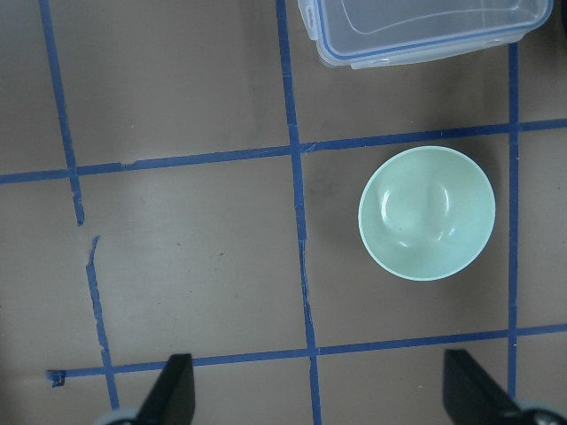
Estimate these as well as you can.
In end-effector terms, how much left/right and up/down until the tool tip points at the green bowl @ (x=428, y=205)? Round it. Jog 15 centimetres to the right and 3 centimetres up.
tcp to the green bowl along the approach axis, how far
Round it. 30 centimetres more.
